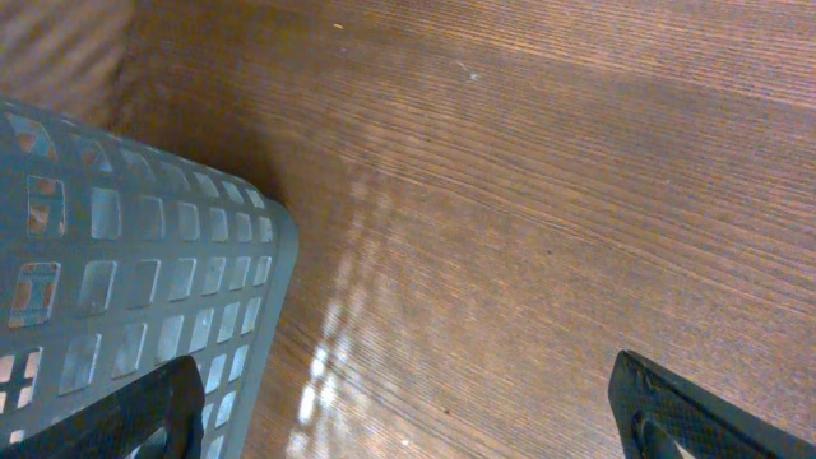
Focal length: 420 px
<question>How far forward must the end effector still travel before its fingertips draw level with the grey perforated plastic basket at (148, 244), in inches? Roughly is fine.</question>
<answer>4</answer>
<question>Estimate the left/right move needed to align the gripper with the grey perforated plastic basket. Report lengths in inches. Roughly is fine. Count right as positive.</question>
<answer>-5</answer>
